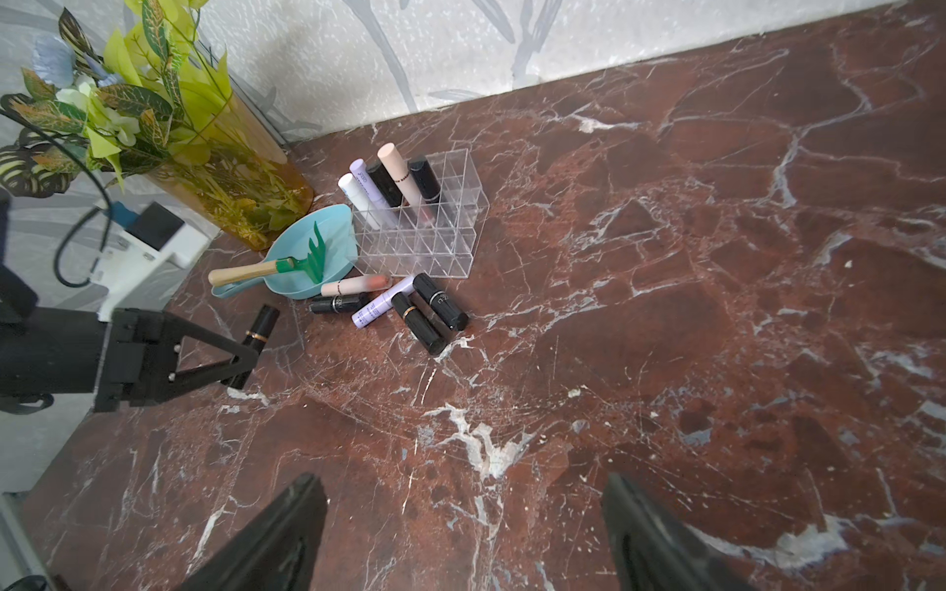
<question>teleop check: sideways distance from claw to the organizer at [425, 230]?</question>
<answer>left: 4.4 centimeters</answer>
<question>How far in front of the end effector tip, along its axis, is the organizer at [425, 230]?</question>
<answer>30.0 centimeters</answer>
